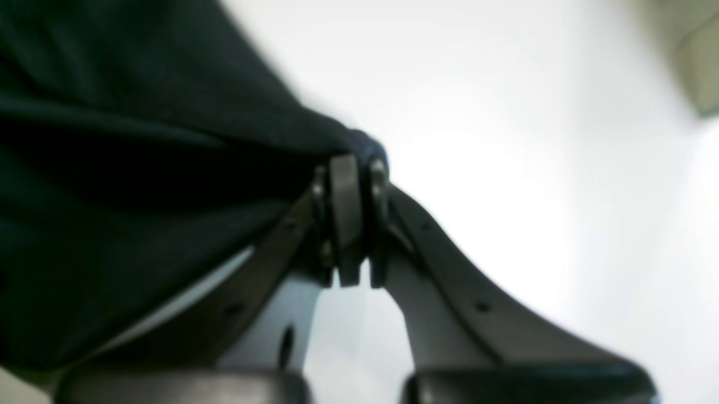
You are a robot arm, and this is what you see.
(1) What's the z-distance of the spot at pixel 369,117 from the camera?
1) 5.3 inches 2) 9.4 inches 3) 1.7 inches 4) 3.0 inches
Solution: 2) 9.4 inches
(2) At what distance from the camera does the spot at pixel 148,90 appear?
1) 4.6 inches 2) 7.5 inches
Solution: 2) 7.5 inches
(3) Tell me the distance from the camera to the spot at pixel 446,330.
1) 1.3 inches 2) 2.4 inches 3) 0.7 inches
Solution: 2) 2.4 inches
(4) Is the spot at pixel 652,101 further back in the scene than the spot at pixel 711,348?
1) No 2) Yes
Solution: 2) Yes
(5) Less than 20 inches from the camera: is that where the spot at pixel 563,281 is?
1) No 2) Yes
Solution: 2) Yes
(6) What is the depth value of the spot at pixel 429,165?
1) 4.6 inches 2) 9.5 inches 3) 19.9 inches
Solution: 2) 9.5 inches
